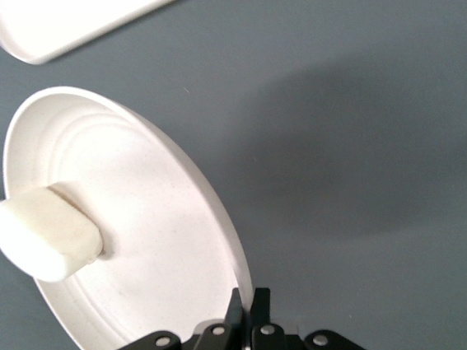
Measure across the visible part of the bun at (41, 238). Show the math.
True size ≈ 4.6 cm
Edges: (19, 267), (69, 203)
Size in pixels = √((69 - 19)² + (267 - 203)²) = 81 px
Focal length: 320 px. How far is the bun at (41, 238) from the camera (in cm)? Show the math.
Distance from the camera = focal length × true size / size in pixels = 320 × 4.6 / 81 = 18.2 cm
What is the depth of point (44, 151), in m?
0.181
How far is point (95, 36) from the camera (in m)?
0.343
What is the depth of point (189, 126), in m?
0.380
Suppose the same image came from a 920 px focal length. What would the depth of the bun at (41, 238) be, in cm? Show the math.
Distance from the camera = focal length × true size / size in pixels = 920 × 4.6 / 81 = 52.2 cm
